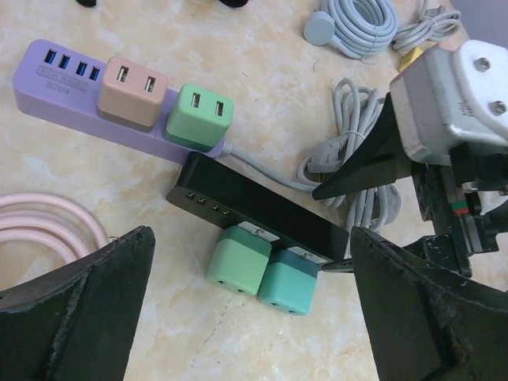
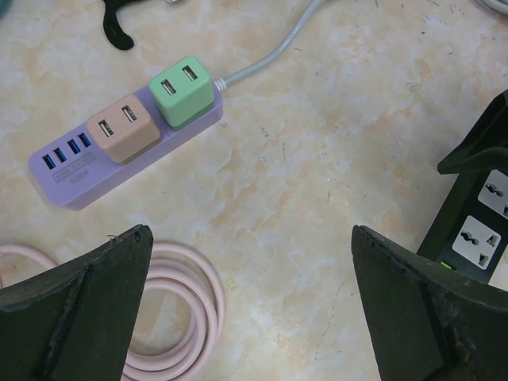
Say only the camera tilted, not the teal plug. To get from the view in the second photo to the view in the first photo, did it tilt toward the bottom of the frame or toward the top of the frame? toward the top of the frame
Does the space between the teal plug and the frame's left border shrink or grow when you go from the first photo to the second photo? shrink
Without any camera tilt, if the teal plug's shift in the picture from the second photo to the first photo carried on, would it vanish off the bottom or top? bottom
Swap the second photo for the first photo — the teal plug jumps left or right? right
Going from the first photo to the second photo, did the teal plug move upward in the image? yes
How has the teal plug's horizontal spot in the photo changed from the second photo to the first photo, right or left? right
